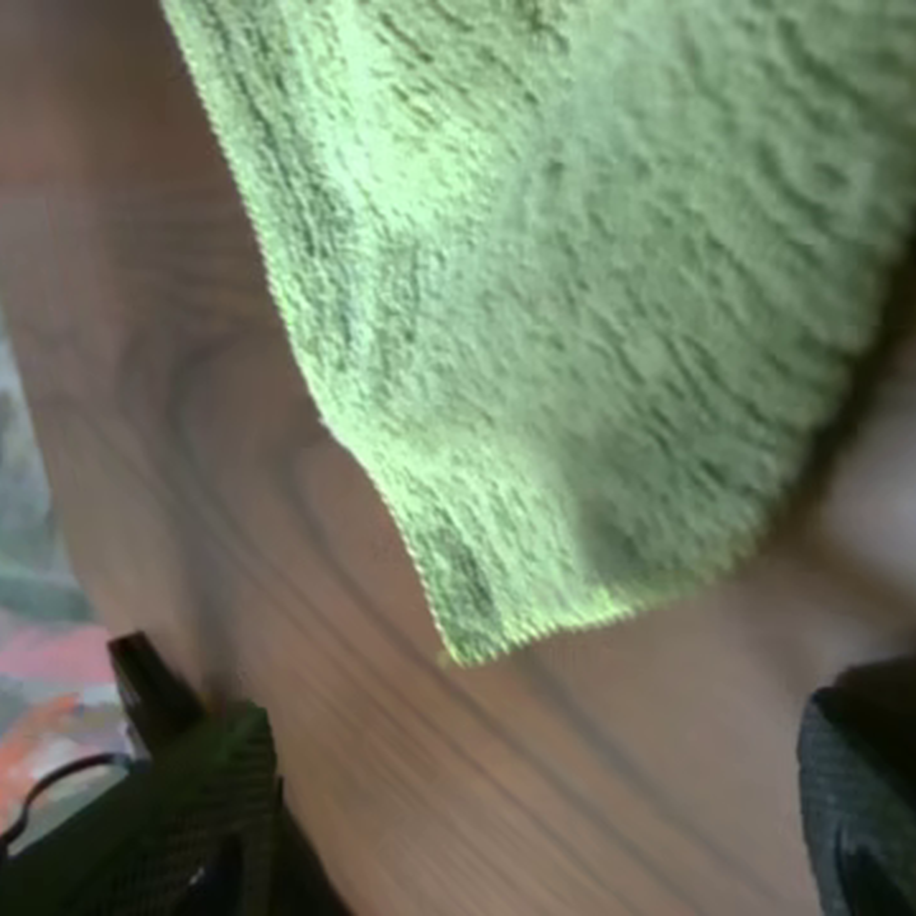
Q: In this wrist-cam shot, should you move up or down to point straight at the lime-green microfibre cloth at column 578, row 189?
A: Up
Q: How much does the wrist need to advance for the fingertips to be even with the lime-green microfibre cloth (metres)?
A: Approx. 0.032 meters
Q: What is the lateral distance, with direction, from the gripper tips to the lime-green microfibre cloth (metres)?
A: Right 0.007 meters
